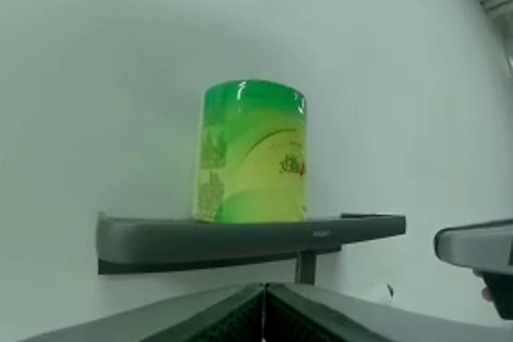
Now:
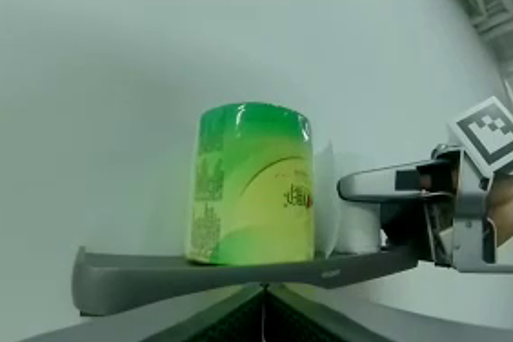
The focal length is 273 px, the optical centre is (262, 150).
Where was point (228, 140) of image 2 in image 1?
[230, 114]
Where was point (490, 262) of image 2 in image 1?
moved
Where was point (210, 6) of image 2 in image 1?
out of view
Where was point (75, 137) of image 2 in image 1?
[90, 112]
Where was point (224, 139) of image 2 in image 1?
[226, 113]
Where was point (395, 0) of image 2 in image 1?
out of view
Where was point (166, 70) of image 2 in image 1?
[172, 48]
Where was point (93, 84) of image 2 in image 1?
[105, 63]
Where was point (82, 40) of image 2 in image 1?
[93, 22]
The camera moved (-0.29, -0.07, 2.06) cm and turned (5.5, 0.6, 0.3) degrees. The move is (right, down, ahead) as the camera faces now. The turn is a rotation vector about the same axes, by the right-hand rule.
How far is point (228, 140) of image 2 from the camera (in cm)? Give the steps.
Same point in image 1: (230, 114)
Lens distortion: small
Without the rotation = (230, 114) rotated by (-5.5, -0.6, -0.3) degrees = (227, 141)
Disparity in x = 227 - 228 = -1 px, too small to triangulate
Estimated depth: about 17.4 cm
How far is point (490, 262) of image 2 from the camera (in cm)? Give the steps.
Same point in image 1: it moved, so can't triangulate
Estimated depth: about 19.0 cm
